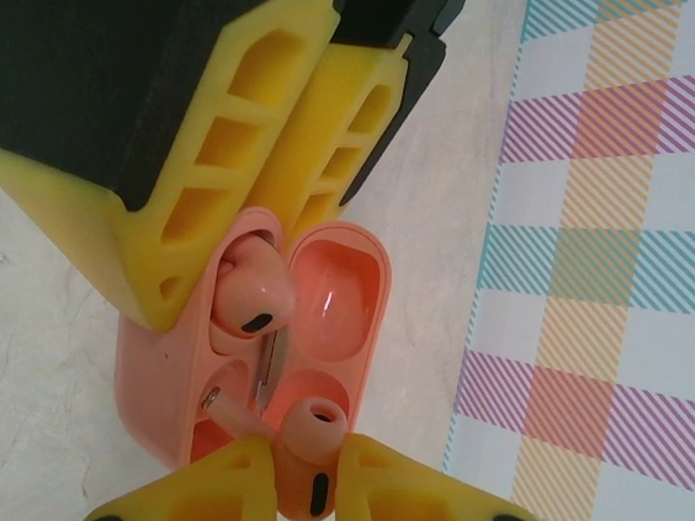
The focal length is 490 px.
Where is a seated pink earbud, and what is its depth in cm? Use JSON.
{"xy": [255, 298], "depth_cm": 8.4}
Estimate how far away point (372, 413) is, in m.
0.515
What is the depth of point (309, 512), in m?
0.085
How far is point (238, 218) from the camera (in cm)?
8.4
